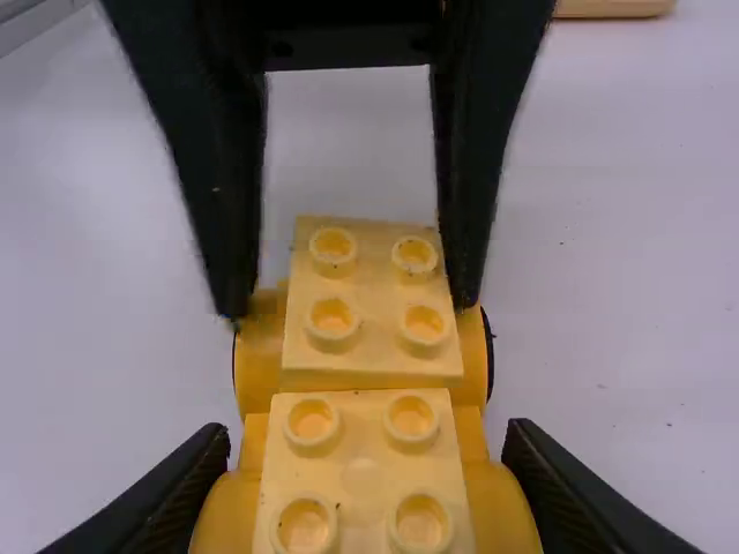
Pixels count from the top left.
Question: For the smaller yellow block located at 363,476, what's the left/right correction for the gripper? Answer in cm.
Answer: 0.2 centimetres left

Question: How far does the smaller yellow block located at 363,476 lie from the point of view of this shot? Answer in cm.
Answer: 6.8 centimetres

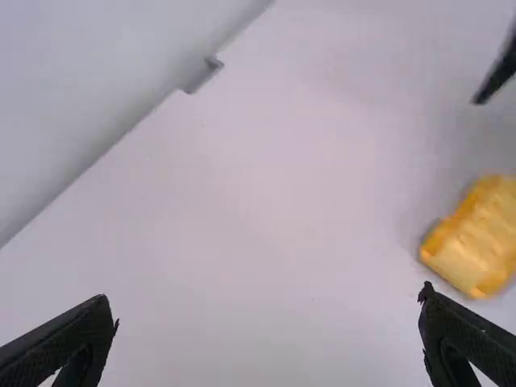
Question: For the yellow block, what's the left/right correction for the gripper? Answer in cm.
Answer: 14.5 centimetres right

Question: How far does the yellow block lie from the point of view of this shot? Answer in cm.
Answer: 22.0 centimetres

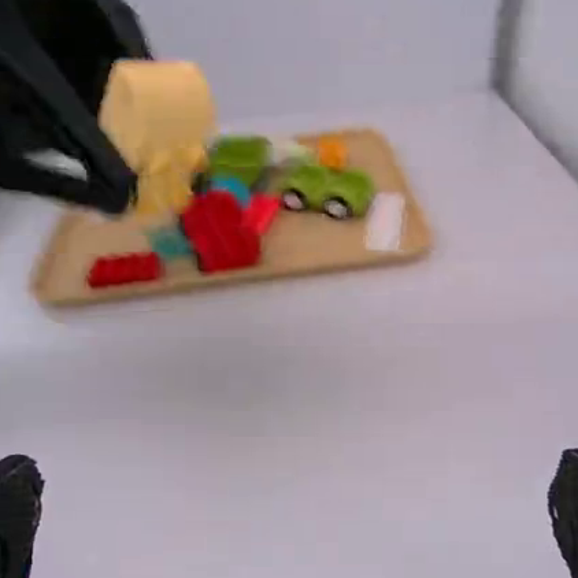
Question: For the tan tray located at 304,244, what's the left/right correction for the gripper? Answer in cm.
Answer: 0.6 centimetres right

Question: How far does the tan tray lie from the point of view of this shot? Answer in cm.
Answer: 52.5 centimetres

